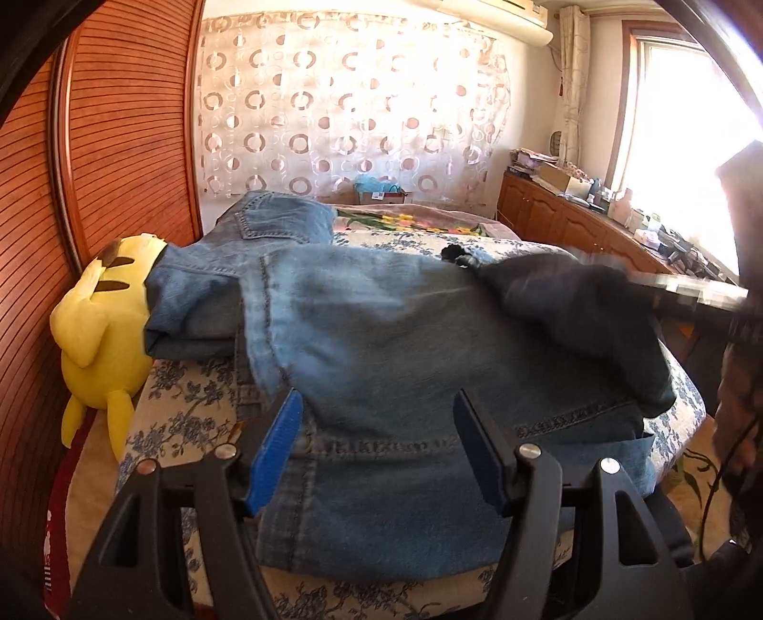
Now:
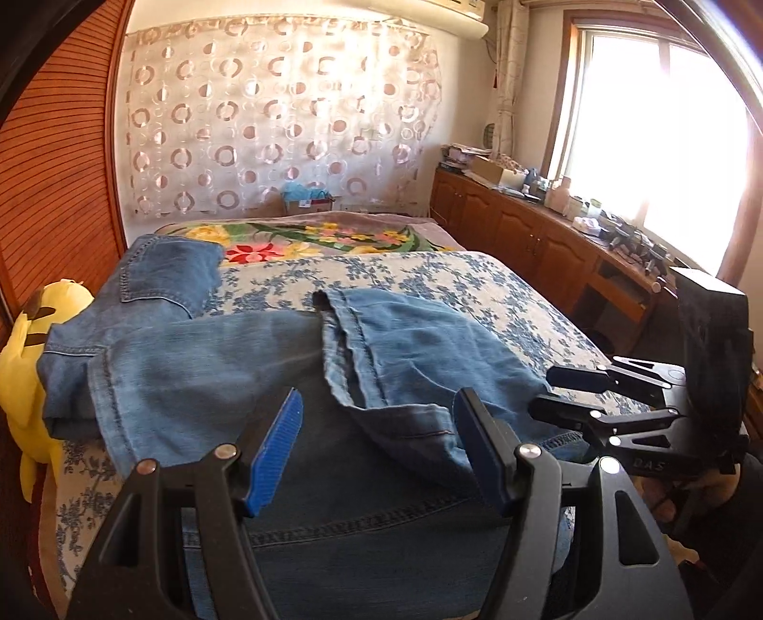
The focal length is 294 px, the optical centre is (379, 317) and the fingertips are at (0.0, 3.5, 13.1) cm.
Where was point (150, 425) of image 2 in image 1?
[298, 335]
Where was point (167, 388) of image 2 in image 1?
[322, 301]
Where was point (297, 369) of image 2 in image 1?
[444, 300]
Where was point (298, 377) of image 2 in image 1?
[445, 308]
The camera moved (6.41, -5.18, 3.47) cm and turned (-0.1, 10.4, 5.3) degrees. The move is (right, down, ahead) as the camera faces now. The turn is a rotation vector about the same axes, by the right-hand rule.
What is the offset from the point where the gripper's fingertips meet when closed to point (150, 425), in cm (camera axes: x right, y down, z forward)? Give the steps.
Match in image 1: (298, 335)
Lens distortion: too large to triangulate
Estimated depth ≈ 13.4 cm
Right of the camera ≈ -14.5 cm
Down from the camera ≈ 6.9 cm
From the fingertips = (right, down, depth) − fingertips = (-14.5, 6.9, 13.4) − (0.0, 3.5, 13.1) = (-14.5, 3.4, 0.3) cm
If I closed now, would that point be between the fingertips? no
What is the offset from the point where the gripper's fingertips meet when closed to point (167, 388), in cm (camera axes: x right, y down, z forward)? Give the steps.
Match in image 1: (322, 301)
Lens distortion: too large to triangulate
Estimated depth ≈ 15.0 cm
Right of the camera ≈ -13.7 cm
Down from the camera ≈ 4.6 cm
From the fingertips = (right, down, depth) − fingertips = (-13.7, 4.6, 15.0) − (0.0, 3.5, 13.1) = (-13.7, 1.1, 1.9) cm
If I closed now, would that point be between the fingertips? no
